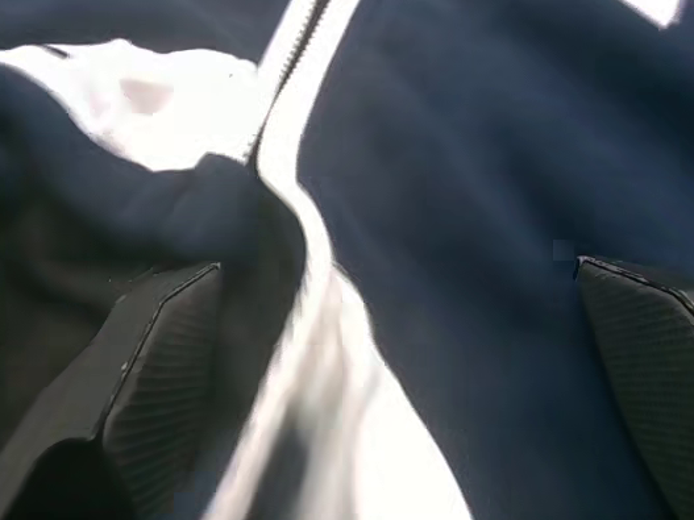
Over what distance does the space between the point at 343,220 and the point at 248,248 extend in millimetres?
19

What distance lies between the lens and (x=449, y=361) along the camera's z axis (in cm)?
9.5

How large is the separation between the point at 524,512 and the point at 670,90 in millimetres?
92

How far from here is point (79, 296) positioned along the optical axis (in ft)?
0.303

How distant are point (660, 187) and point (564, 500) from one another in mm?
65

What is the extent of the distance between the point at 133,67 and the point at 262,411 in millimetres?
83

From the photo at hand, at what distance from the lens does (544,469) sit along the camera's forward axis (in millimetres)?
87

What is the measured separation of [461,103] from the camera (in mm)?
113

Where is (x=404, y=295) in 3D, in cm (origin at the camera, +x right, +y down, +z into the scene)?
(1.1, 0.7, 9.9)

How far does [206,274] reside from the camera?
8.4 centimetres

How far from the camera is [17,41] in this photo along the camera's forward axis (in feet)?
0.366

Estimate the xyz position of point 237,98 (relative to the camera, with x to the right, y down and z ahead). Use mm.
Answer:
(-24, -35, 112)

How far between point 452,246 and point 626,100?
0.175 ft

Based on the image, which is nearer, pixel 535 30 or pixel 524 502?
pixel 524 502

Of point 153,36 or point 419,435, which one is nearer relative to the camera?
point 419,435

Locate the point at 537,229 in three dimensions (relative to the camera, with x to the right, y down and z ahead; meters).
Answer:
(0.038, -0.006, 0.104)

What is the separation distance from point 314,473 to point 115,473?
28 mm

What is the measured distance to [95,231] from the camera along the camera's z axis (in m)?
0.094

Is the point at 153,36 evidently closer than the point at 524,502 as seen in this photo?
No

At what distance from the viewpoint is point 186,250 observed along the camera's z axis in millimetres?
94

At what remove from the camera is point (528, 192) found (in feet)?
0.350
